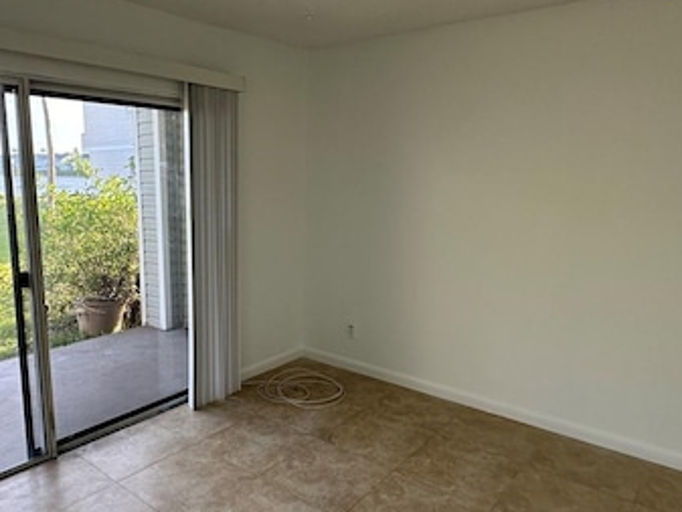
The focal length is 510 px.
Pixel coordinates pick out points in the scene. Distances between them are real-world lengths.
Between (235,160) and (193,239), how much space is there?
24.0 inches

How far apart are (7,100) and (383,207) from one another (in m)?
2.43

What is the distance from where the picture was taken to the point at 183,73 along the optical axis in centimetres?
292

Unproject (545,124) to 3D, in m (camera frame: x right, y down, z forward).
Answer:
(1.16, -0.76, 3.12)

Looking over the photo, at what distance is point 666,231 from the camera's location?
285 cm

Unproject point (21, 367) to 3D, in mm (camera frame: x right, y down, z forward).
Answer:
(-1697, 587, 2501)

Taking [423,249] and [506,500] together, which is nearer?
[506,500]

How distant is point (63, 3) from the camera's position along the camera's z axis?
244cm

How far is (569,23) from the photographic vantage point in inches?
117

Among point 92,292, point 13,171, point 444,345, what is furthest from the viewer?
point 444,345

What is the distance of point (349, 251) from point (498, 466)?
5.99 ft

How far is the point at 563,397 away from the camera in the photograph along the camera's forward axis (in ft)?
10.6

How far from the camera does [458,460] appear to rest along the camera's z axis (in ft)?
9.42

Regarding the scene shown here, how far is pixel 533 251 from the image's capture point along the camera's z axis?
3240mm

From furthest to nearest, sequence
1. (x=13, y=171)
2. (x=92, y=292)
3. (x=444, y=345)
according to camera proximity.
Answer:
1. (x=444, y=345)
2. (x=92, y=292)
3. (x=13, y=171)

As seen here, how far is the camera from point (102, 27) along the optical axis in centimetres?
262

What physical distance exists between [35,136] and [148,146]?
0.78 m

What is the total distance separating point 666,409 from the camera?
9.62 feet

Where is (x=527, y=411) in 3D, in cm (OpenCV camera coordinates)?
(115, 99, 335)

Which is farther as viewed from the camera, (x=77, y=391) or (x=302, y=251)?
(x=302, y=251)

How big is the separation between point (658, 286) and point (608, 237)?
0.35 m

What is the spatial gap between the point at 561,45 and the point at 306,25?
4.93ft
